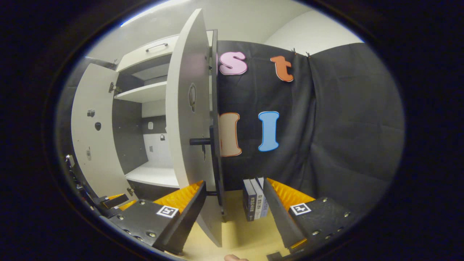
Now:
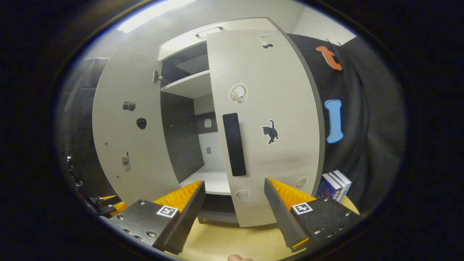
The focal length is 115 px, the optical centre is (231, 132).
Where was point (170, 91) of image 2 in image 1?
[122, 98]
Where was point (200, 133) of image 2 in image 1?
[144, 133]
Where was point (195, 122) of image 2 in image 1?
[141, 124]
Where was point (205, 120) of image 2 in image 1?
[148, 122]
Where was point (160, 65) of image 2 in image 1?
[117, 76]
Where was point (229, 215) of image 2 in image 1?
hidden
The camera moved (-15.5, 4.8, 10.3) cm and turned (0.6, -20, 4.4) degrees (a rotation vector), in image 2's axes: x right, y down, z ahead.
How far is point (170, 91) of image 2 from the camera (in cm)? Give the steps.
Same point in image 1: (122, 98)
Lens distortion: too large to triangulate
Depth ~ 45.4 cm
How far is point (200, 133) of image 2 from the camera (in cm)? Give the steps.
Same point in image 1: (144, 133)
Lens distortion: too large to triangulate
Depth ~ 70.5 cm
